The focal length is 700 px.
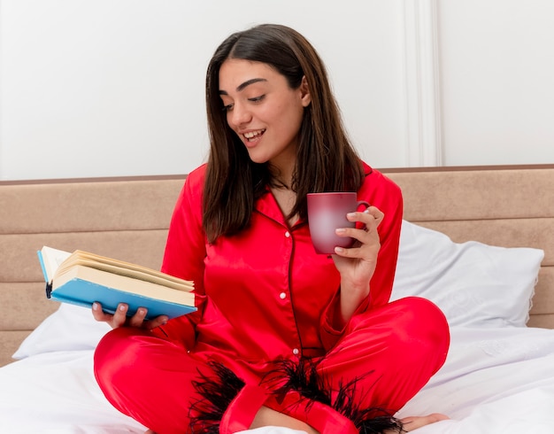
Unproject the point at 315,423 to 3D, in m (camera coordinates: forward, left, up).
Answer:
(1.32, -0.07, -0.39)

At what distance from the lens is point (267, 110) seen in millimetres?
1599

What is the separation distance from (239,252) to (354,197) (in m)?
0.39

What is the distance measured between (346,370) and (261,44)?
75 centimetres

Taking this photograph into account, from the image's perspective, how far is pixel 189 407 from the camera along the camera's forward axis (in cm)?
134

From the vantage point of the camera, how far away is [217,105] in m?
1.66

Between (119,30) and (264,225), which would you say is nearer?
(264,225)

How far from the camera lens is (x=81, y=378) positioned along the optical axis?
5.81 ft

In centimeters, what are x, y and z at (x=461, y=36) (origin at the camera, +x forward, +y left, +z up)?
(267, -71, 69)

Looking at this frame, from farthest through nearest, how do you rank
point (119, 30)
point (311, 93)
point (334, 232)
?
point (119, 30) → point (311, 93) → point (334, 232)

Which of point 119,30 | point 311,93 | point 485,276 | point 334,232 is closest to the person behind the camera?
point 334,232

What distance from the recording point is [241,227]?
162 centimetres

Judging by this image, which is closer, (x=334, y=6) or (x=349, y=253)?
(x=349, y=253)

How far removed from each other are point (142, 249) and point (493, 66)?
4.92 feet

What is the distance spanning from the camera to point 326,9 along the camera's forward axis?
2656 millimetres

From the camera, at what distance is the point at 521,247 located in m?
2.51

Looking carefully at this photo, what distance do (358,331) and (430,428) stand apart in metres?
0.23

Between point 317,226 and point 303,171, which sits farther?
point 303,171

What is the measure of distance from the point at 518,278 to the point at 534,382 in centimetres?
79

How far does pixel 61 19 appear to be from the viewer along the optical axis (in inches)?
106

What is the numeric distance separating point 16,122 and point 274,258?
5.13 feet

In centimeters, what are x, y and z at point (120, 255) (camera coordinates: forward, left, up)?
(254, 57, -14)

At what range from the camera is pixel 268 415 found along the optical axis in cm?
132
